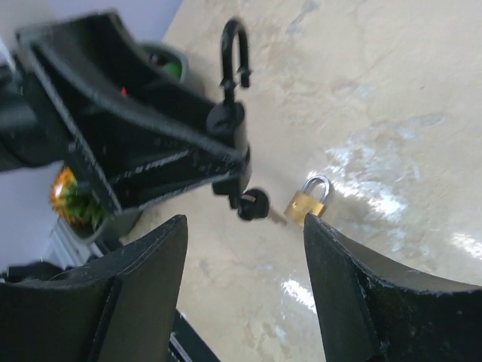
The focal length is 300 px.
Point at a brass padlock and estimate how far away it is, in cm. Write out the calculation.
Pixel: (303, 204)
Endpoints: (296, 222), (326, 177)
Span in pixels = √((326 - 296)² + (222 - 177)²) = 54 px
True span ≈ 5.8 cm
Depth = focal length · true span / span in pixels = 300 · 5.8 / 54 = 32.2 cm
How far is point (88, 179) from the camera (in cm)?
16.1
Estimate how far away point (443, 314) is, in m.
0.05
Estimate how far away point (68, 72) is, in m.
0.13
